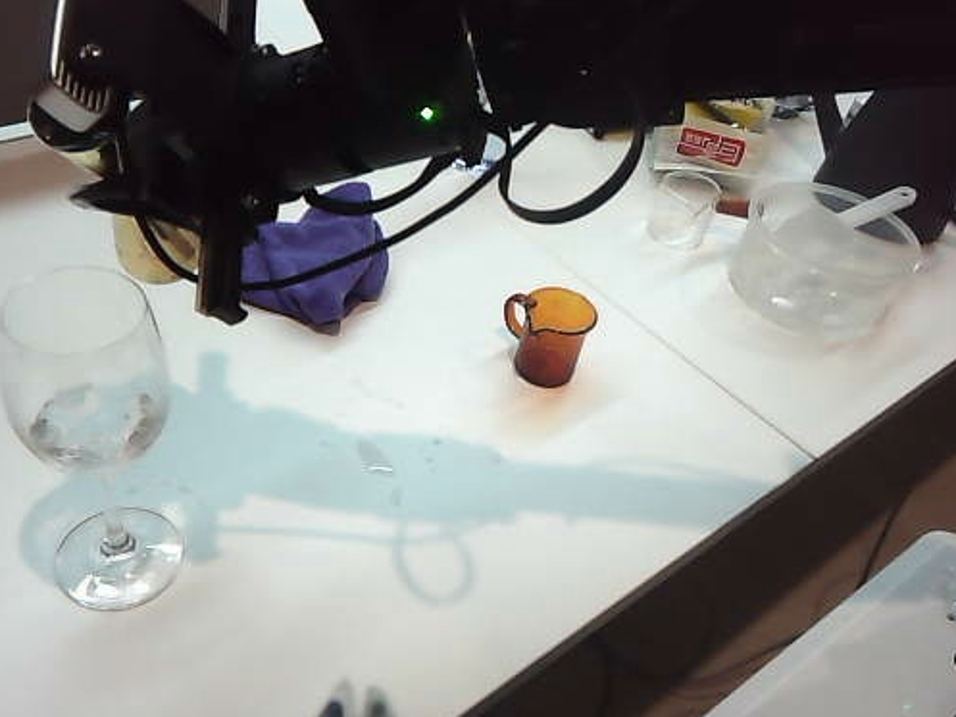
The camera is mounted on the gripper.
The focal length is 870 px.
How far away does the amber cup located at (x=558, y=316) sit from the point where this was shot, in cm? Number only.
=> 69.1
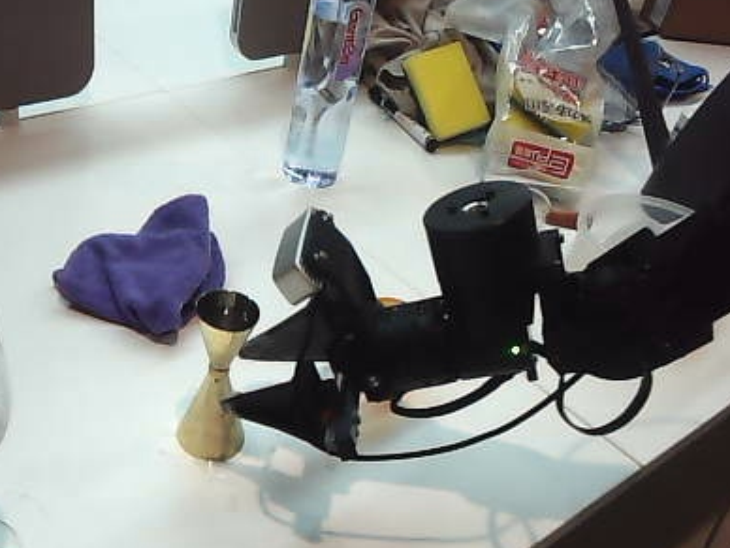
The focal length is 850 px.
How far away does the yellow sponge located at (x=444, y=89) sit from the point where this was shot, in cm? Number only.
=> 102.0
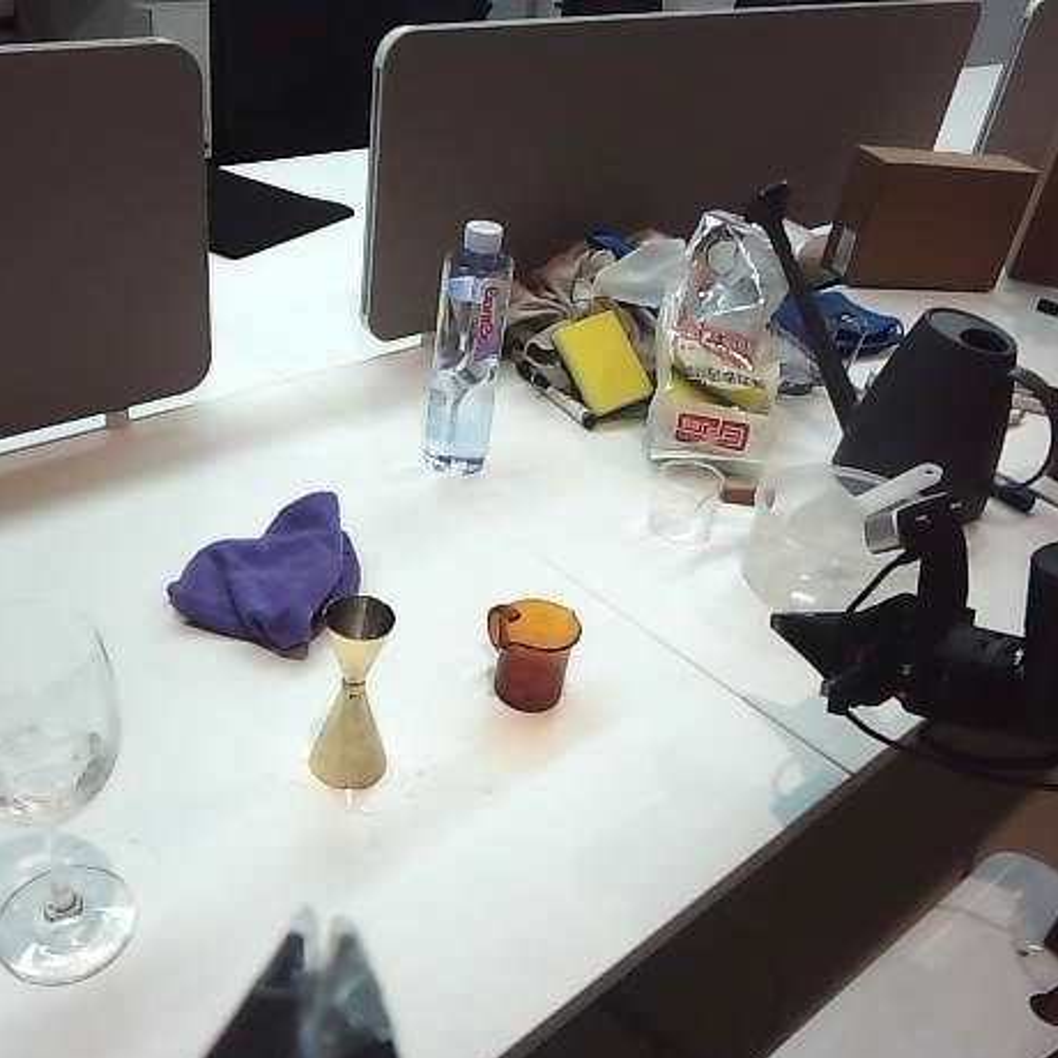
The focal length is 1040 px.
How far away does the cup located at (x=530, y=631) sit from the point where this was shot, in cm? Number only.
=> 74.8
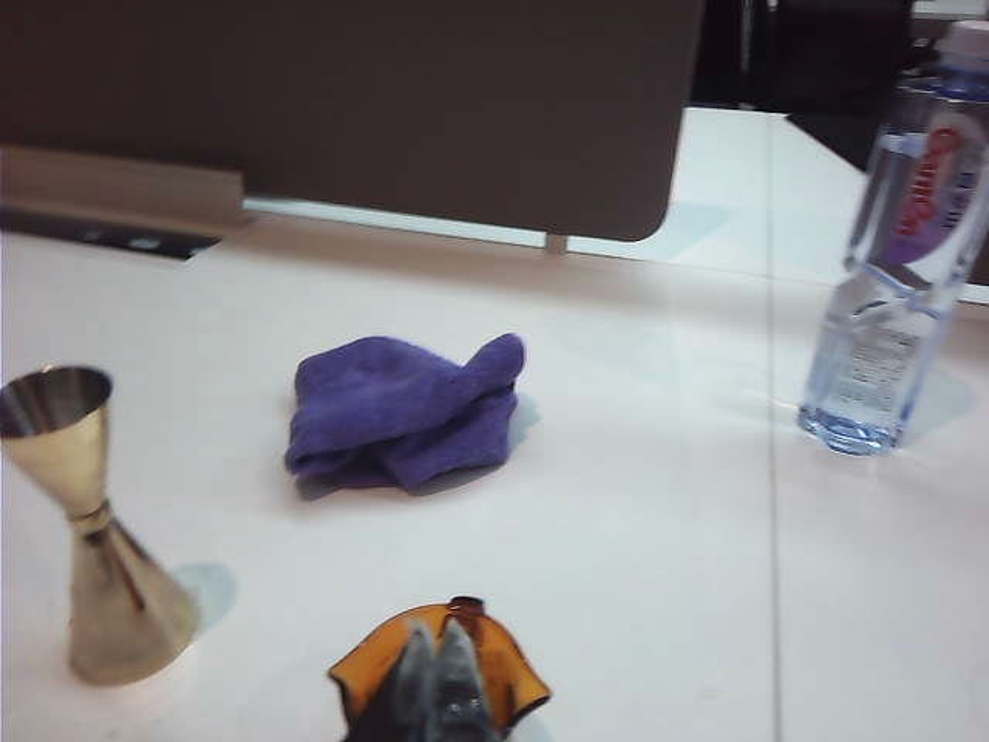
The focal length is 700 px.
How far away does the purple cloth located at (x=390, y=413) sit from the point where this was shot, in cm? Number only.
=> 38.0
